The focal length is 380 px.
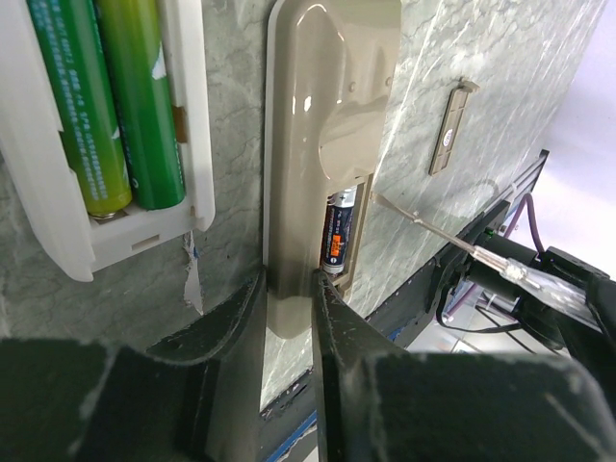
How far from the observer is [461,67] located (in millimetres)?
217

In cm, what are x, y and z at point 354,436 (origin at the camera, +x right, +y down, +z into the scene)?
(0.4, 1.6, 3.0)

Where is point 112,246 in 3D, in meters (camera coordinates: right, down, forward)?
(-0.041, 0.003, 0.079)

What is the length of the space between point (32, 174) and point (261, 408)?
65mm

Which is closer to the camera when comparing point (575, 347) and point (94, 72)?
point (94, 72)

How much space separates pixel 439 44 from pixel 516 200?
44.2 centimetres

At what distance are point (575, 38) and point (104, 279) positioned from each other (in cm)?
51.5

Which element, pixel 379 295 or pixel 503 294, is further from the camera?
pixel 503 294

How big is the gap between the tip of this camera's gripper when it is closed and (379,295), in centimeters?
15.1

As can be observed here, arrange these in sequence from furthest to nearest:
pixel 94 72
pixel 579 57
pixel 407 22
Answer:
1. pixel 579 57
2. pixel 407 22
3. pixel 94 72

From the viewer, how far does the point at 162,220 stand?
0.085 metres

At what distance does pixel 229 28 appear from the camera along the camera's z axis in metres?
0.098

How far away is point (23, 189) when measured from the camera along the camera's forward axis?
6.7 centimetres

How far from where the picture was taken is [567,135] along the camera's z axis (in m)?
0.575

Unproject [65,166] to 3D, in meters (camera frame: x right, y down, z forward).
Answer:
(-0.041, -0.011, 0.064)

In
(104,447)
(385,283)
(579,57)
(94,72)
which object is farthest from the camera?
(579,57)

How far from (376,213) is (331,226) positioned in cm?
7.6

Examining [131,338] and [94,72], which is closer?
[94,72]

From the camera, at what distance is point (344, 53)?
0.345 ft

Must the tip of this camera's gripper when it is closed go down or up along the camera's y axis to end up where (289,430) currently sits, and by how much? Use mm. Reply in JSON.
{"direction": "down", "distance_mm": 119}

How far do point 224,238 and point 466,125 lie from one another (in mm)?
209

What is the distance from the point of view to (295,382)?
0.760 ft

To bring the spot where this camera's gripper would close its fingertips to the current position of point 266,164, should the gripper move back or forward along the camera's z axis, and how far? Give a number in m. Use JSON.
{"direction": "back", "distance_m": 0.025}

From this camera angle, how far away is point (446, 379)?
33mm

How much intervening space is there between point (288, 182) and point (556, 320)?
13.9 cm

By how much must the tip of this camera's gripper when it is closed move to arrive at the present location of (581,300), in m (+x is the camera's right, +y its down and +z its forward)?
(0.122, 0.011, 0.008)

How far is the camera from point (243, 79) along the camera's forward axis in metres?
0.108
